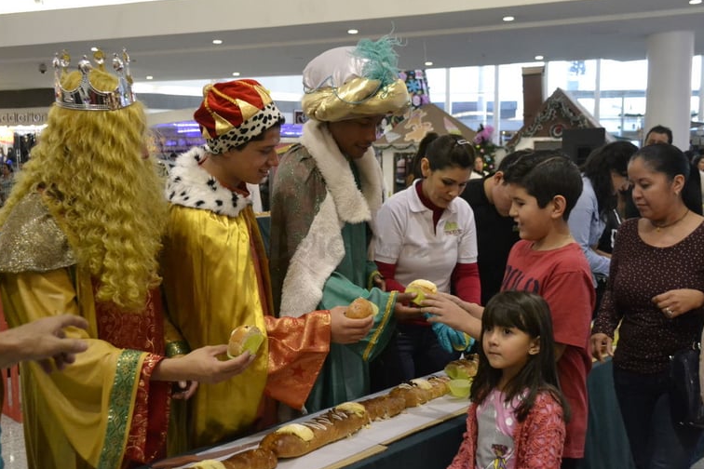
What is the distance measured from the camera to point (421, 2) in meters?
8.26

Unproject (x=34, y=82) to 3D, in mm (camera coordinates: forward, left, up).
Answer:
(14674, 6464, 3104)

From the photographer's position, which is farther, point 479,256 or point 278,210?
point 479,256

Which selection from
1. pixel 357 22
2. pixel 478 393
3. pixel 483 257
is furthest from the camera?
pixel 357 22

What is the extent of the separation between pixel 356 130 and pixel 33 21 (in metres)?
8.89

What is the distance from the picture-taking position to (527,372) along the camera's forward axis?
6.22 feet

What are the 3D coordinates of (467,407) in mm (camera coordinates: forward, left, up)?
(2358, -374, -562)

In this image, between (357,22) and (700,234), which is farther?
(357,22)

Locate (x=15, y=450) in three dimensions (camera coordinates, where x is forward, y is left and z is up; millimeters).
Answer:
(3842, 1809, -1163)

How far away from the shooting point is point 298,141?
7.86 ft

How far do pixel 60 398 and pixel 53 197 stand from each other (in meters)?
0.48

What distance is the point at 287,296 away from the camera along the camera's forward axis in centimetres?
222

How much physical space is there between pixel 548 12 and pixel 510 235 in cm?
575

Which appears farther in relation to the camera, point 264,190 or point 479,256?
point 264,190

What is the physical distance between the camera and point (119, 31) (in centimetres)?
933

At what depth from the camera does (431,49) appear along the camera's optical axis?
1058 cm

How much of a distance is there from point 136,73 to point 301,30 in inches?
194

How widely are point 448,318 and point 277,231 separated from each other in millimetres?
603

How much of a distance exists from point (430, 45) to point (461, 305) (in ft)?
27.5

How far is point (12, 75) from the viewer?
13.4 metres

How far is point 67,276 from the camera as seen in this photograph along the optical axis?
1717mm

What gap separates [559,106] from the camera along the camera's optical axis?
9.74 meters

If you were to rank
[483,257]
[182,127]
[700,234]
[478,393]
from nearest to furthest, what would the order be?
[478,393] < [700,234] < [483,257] < [182,127]
